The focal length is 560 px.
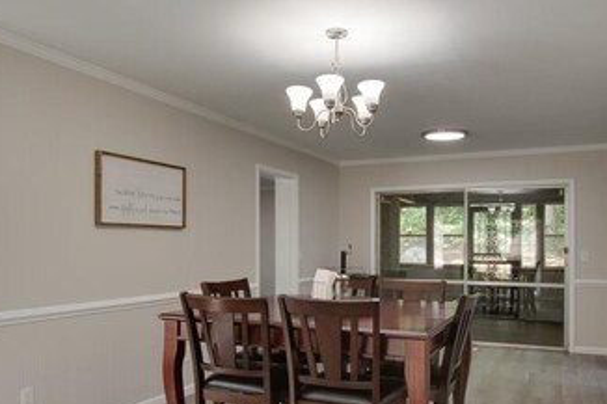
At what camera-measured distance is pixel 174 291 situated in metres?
4.39

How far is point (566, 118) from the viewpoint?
4935mm

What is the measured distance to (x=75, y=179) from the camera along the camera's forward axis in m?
3.59

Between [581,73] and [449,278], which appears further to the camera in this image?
[449,278]

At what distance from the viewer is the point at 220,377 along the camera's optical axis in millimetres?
2681

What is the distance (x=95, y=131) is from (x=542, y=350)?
531 cm

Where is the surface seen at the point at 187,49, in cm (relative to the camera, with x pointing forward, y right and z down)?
(337, -68, -88)

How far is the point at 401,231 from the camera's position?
7.38 metres

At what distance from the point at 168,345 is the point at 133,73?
1.98m

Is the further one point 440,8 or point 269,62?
point 269,62

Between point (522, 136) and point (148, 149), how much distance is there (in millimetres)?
3779

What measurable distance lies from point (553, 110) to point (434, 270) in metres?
2.98

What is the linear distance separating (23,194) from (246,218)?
7.78 ft

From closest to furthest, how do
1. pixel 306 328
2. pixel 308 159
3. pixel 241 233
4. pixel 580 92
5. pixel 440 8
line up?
pixel 306 328
pixel 440 8
pixel 580 92
pixel 241 233
pixel 308 159

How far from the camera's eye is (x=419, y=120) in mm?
5079

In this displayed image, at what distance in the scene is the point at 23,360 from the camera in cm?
319

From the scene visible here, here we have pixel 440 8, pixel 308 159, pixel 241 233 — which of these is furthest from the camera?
pixel 308 159

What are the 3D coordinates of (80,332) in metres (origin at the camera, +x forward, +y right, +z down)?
(3.57, -1.43, 0.85)

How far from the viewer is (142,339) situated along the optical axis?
4053 millimetres

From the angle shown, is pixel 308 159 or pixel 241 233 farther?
pixel 308 159

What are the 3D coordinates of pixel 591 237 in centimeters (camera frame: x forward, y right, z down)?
(622, 325, 41)

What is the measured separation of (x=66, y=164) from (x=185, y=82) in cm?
103

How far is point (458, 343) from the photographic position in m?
2.57
